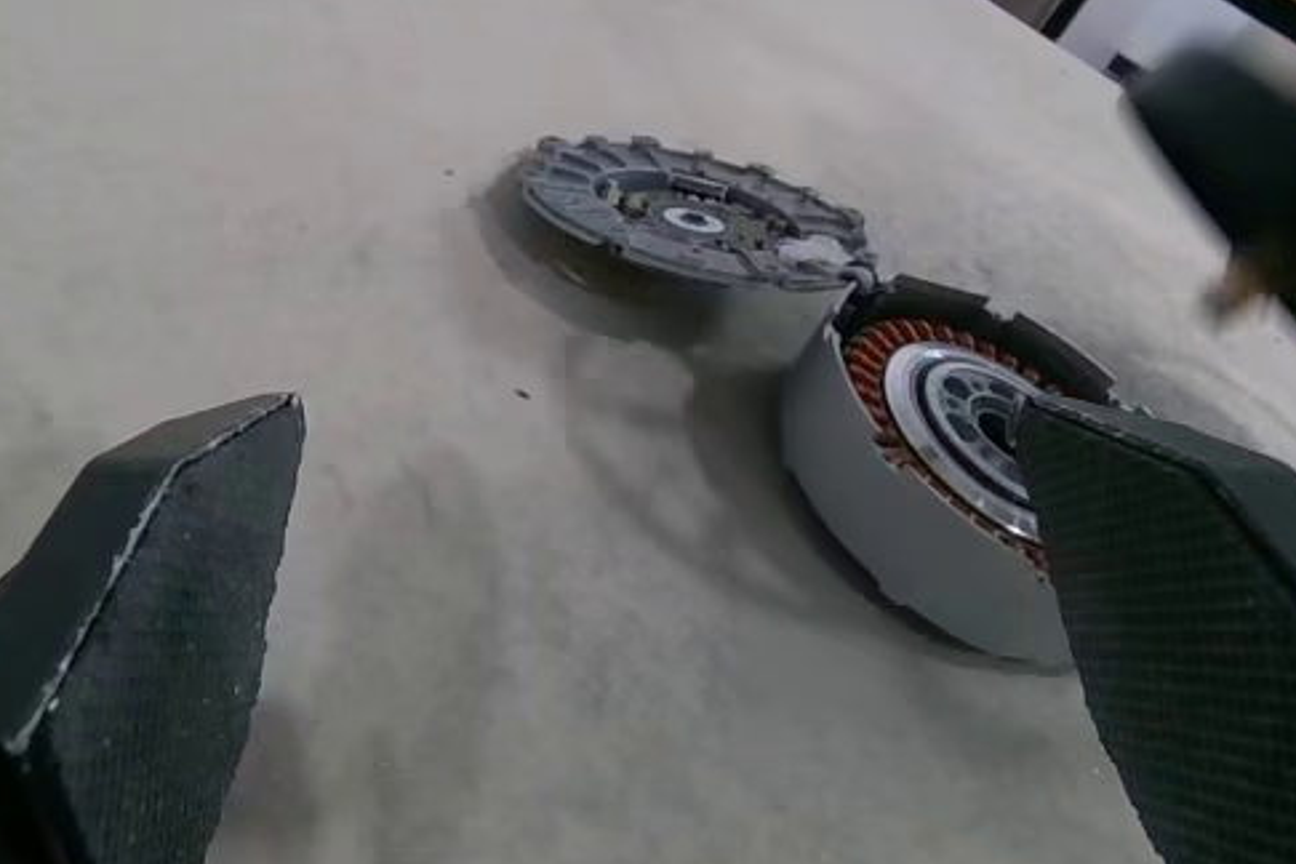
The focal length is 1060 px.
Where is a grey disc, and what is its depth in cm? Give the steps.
Position in the image: (700, 217)
Edges: (527, 170), (872, 261)
Apparent size = sqrt((872 - 527)**2 + (261 - 170)**2) = 357 px
True size ~ 7.7 cm
Depth = focal length * true size / apparent size = 1060 * 7.7 / 357 = 22.9 cm
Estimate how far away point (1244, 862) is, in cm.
6.9
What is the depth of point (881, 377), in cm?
20.5
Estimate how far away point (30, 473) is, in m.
0.142
